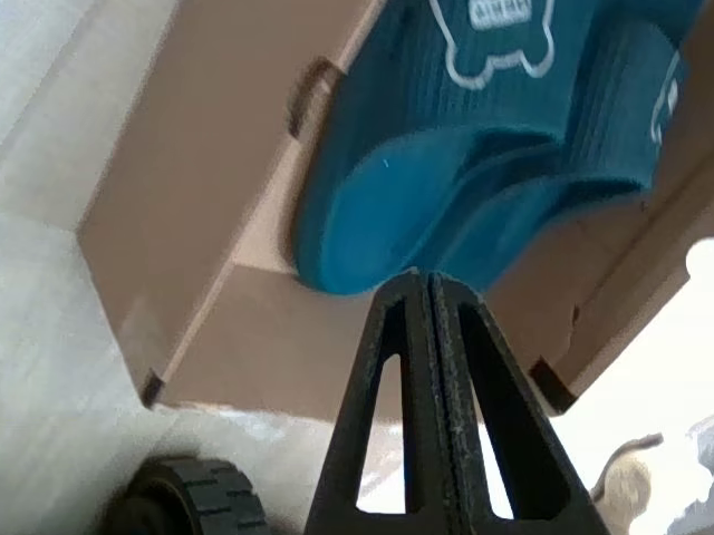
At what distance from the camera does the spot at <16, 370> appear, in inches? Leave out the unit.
16.8
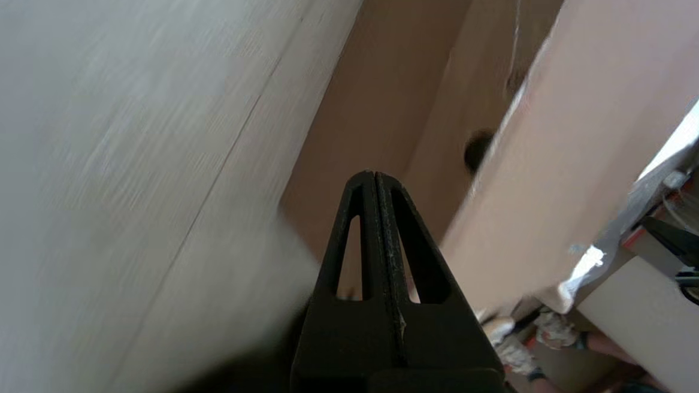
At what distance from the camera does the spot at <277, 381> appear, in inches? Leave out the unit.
18.3
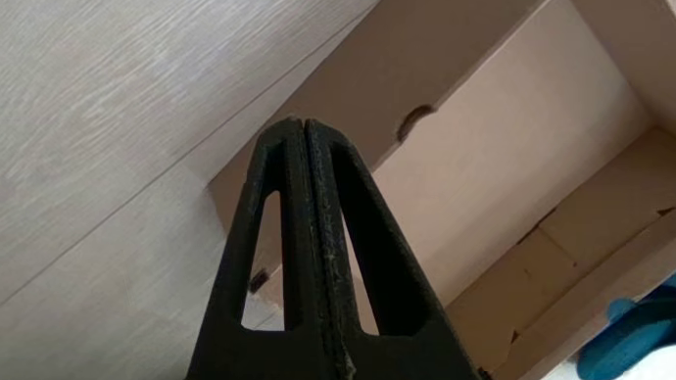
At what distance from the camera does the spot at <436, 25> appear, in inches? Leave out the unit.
16.3
